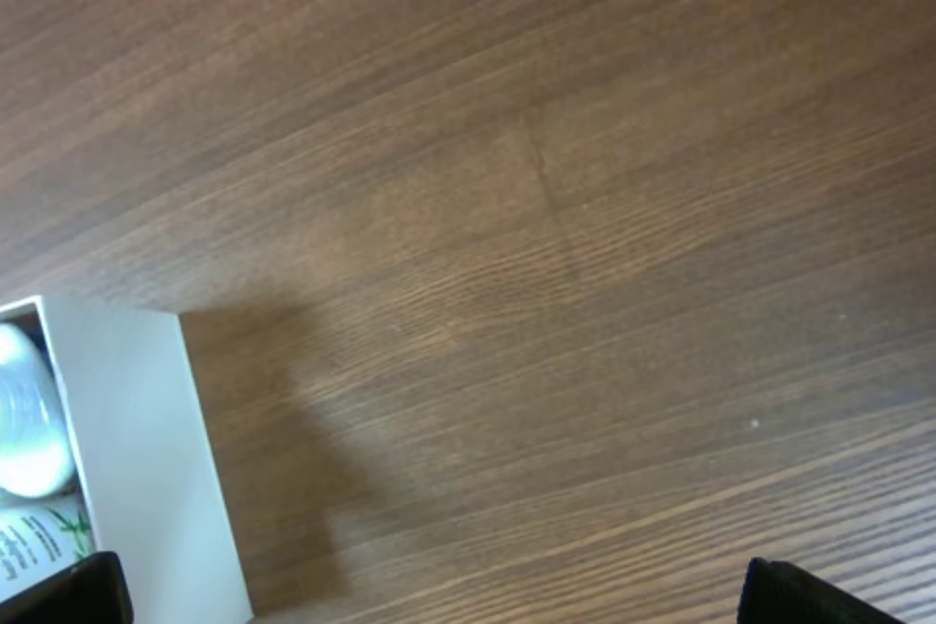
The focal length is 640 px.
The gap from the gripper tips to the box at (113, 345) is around 0.279 meters.
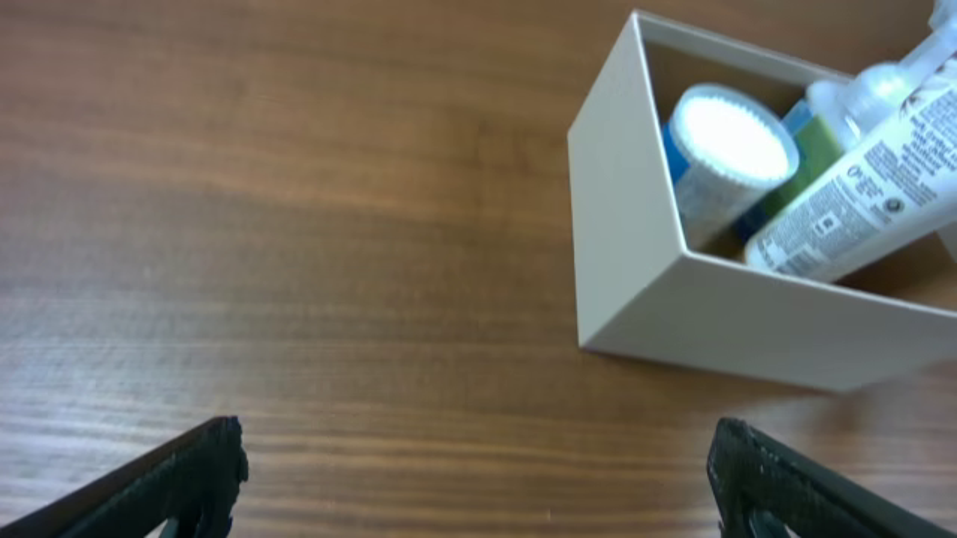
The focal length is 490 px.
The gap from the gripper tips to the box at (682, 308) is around 0.170 meters.
